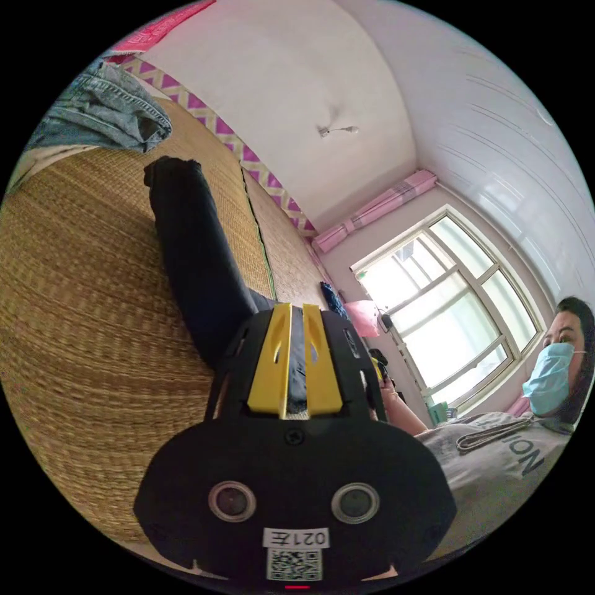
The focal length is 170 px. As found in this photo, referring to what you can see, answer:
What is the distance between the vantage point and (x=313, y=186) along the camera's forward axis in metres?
2.131

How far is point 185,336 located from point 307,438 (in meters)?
0.198

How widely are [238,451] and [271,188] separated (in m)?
2.469

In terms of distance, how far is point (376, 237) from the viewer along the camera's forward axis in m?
2.344

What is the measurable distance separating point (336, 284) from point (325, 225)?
1.072m

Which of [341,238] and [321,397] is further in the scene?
[341,238]

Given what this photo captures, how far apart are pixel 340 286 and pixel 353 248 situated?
64.6cm

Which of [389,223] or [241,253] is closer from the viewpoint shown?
[241,253]

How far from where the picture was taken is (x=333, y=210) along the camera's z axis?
2530 millimetres

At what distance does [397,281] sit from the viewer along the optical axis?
225.7 centimetres

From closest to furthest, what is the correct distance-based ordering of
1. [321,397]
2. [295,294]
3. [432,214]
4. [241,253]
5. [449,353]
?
1. [321,397]
2. [241,253]
3. [295,294]
4. [449,353]
5. [432,214]

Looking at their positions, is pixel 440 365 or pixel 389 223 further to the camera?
pixel 389 223

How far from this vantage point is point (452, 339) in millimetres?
1645

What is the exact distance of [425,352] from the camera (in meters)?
1.784

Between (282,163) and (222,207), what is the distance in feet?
6.289

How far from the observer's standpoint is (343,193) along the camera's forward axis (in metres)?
2.322

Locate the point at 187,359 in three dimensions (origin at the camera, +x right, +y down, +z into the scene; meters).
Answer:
(-0.129, 0.066, 0.170)

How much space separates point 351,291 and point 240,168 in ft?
6.446

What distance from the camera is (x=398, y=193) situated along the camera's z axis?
6.994ft

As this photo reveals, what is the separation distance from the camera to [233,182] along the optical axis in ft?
2.621

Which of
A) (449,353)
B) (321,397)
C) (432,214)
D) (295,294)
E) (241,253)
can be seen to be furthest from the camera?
(432,214)

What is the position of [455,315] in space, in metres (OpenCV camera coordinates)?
(2.000, 0.181, 1.692)

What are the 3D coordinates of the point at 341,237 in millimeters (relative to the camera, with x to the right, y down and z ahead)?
(664, -996, 2564)
